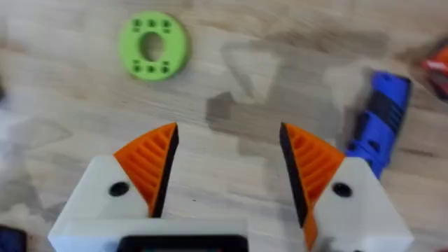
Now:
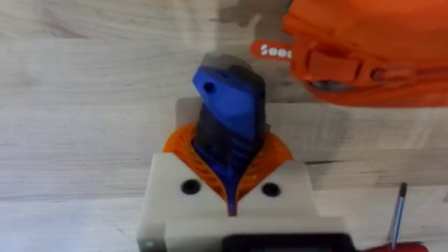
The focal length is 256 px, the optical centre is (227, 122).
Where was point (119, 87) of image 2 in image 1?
[324, 77]
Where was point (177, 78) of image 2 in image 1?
[355, 78]
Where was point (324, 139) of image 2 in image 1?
[429, 137]
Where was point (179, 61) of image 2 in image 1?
[360, 70]
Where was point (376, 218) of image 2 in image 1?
out of view
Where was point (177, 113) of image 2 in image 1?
[348, 98]
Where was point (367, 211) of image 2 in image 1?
out of view
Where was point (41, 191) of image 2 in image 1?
[248, 131]
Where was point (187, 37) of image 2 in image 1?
[369, 59]
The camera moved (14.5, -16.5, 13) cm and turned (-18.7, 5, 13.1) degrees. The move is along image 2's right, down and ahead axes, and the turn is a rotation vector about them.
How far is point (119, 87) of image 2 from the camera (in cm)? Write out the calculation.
In image 1: (324, 77)
Lens distortion: small
Without the rotation = (324, 77) rotated by (18.7, -5, -13.1) degrees = (286, -36)
Shift in x = 286 - 119 = 167 px
Pixels from centre = 286 - 227 = 59 px
Depth = (focal length × move right - pixels from centre × move ahead) / shift = (256 × 14.5 - 59 × 13) / 167 = (3712 - 767) / 167 = 2945 / 167 = 17.6 cm
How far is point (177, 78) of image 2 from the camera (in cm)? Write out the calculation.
In image 1: (355, 78)
Lens distortion: small
Without the rotation = (355, 78) rotated by (18.7, -5, -13.1) degrees = (319, -42)
Shift in x = 319 - 177 = 142 px
Pixels from centre = 319 - 227 = 92 px
Depth = (focal length × move right - pixels from centre × move ahead) / shift = (256 × 14.5 - 92 × 13) / 142 = (3712 - 1196) / 142 = 2516 / 142 = 17.7 cm
